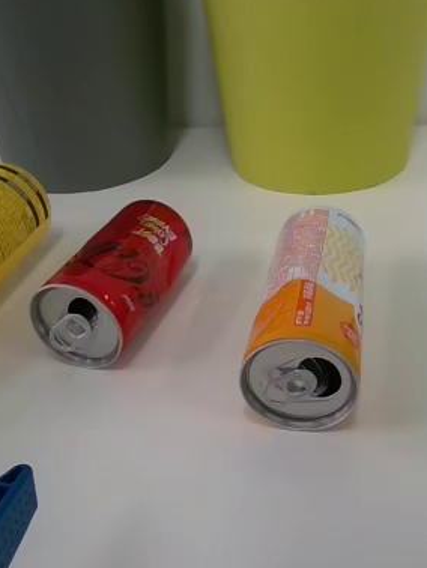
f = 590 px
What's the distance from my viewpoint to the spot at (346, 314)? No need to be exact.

~27 cm

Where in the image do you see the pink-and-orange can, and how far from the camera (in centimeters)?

(308, 320), 25 cm

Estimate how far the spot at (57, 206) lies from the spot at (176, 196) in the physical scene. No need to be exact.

~10 cm

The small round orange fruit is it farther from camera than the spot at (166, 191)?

I don't see the small round orange fruit anywhere in the frame.

